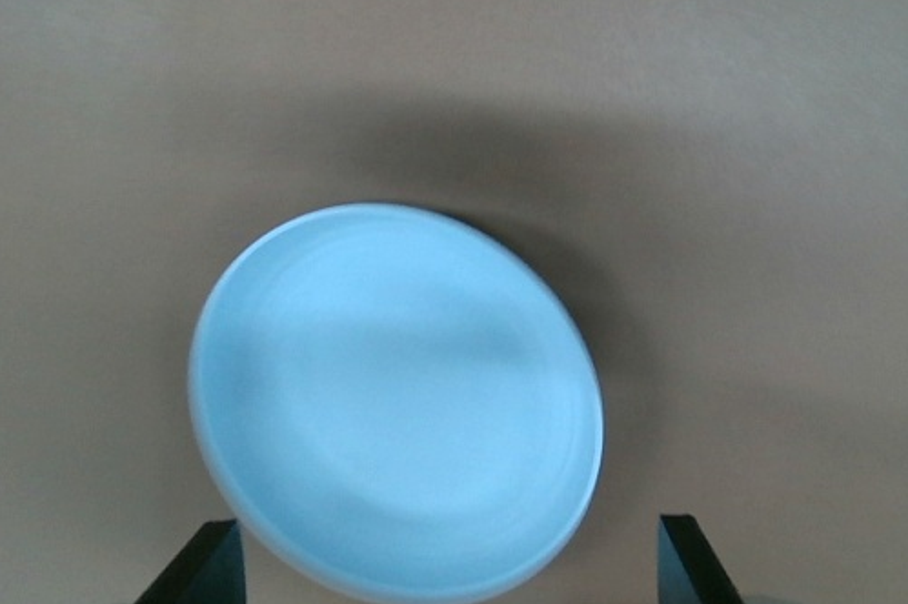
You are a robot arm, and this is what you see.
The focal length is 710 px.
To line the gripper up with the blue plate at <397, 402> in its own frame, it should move 3.8cm to the left and 2.8cm down.
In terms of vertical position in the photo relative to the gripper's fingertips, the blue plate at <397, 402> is further up.
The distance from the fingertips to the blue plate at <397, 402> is 19.7cm.
